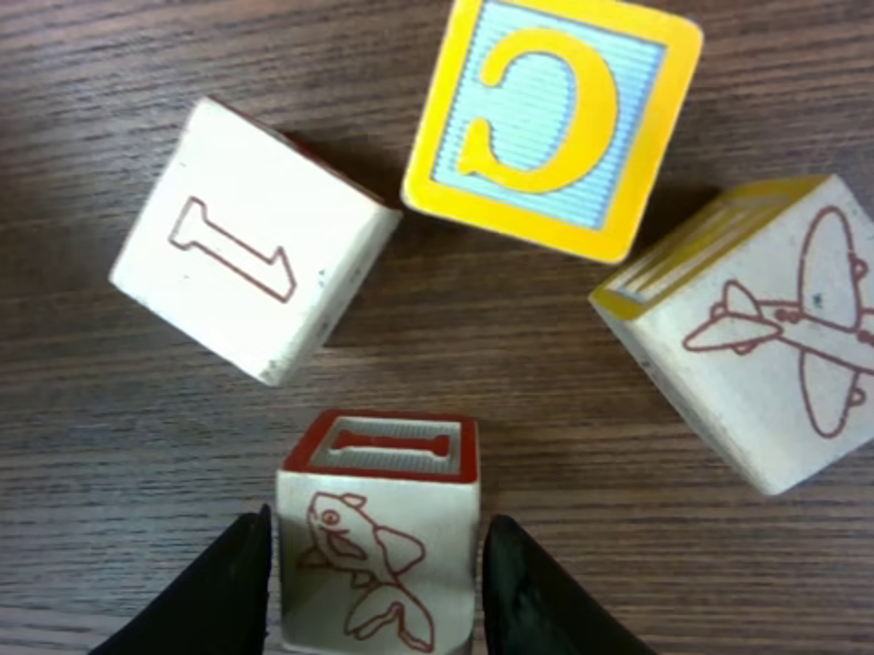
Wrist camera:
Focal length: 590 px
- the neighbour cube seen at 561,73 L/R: right
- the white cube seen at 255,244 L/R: left
